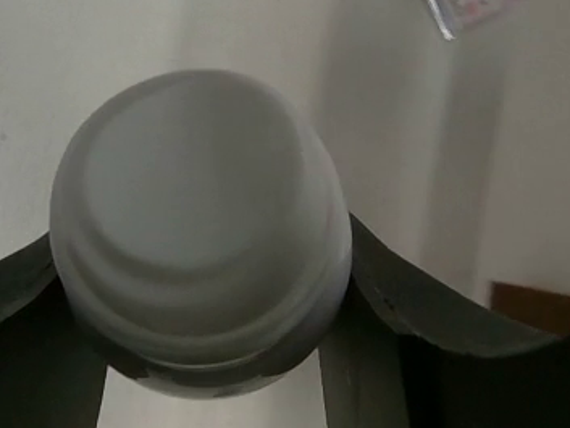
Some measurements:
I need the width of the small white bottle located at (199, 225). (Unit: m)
0.043 m.
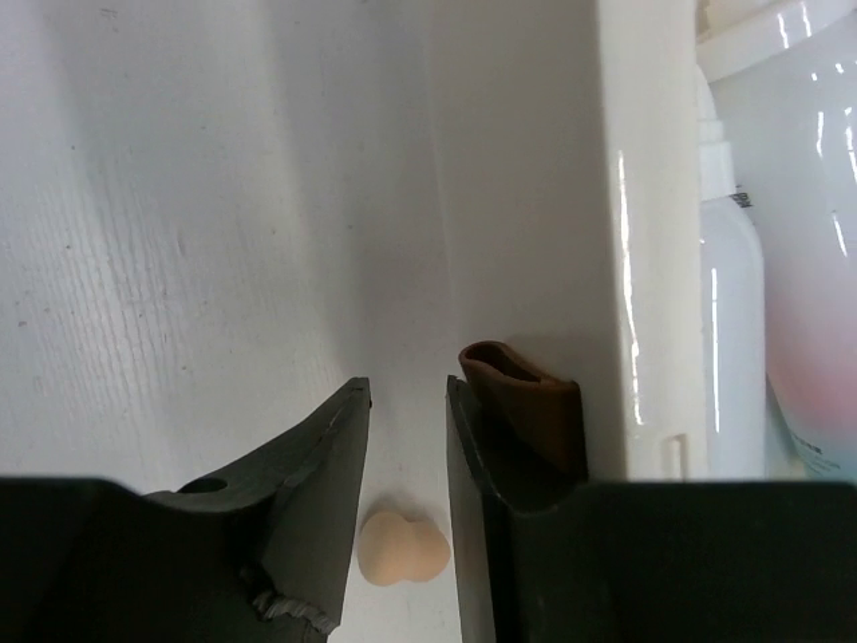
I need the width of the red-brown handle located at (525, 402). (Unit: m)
0.013 m.
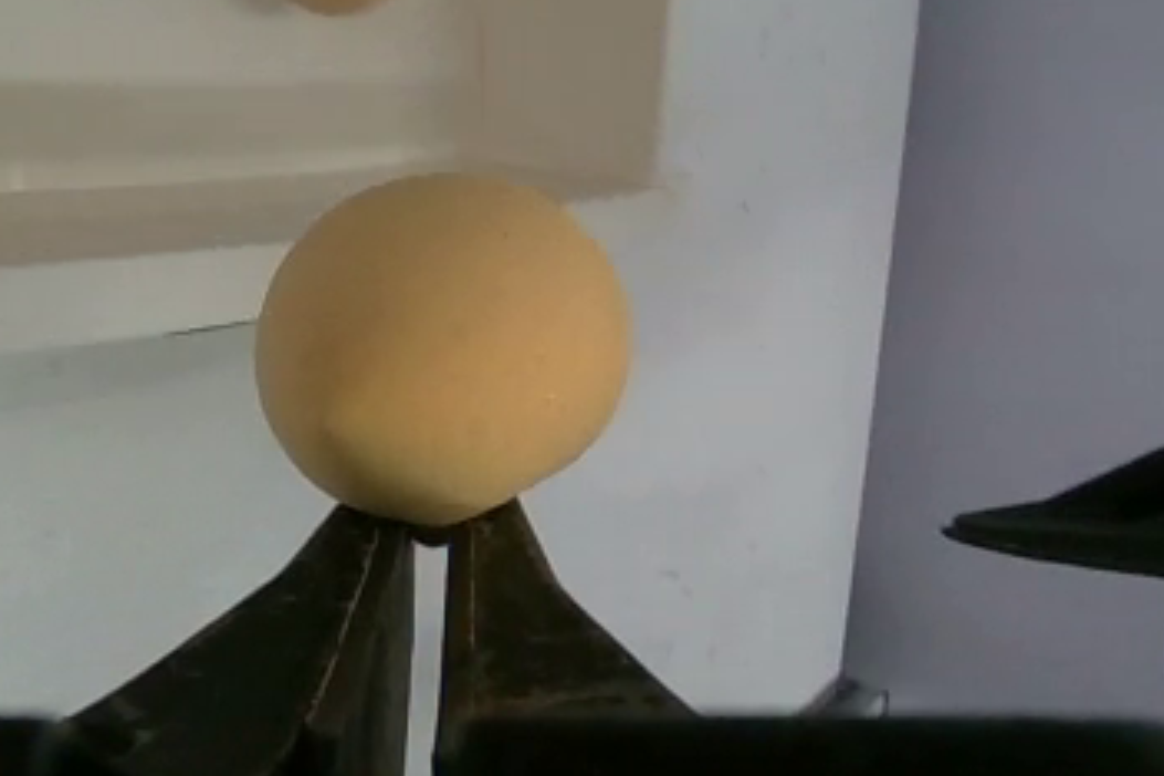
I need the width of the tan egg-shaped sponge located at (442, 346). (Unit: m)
0.038 m.
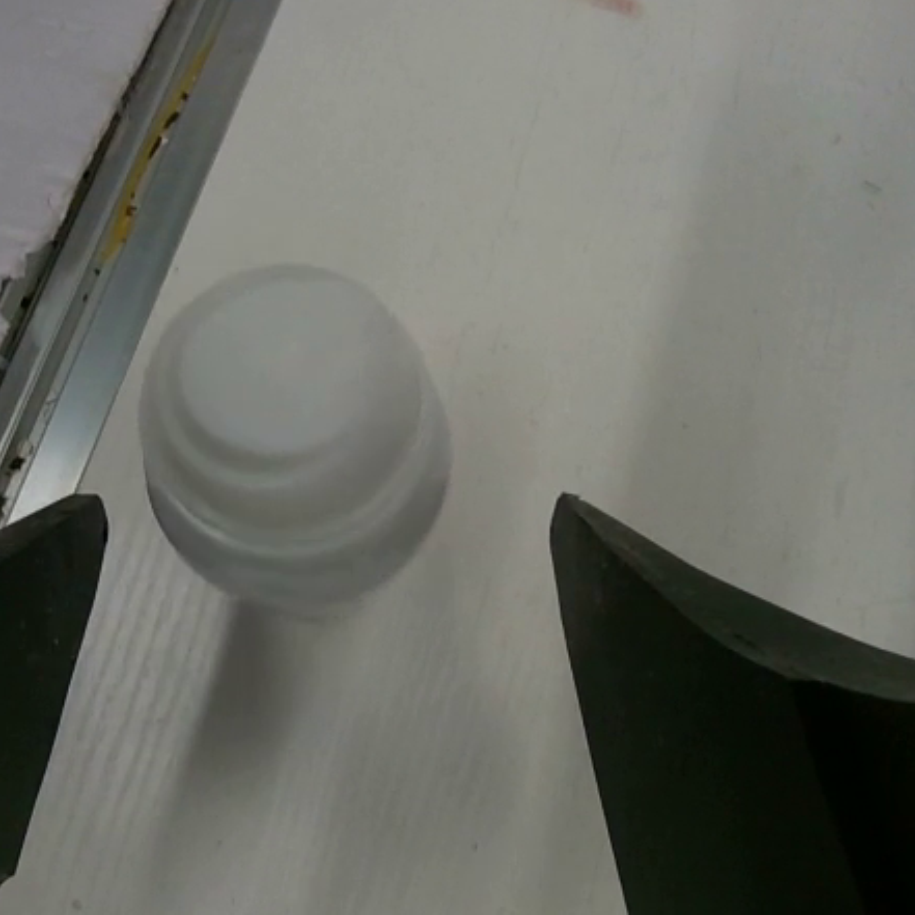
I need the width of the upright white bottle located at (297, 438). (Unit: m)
0.088 m.
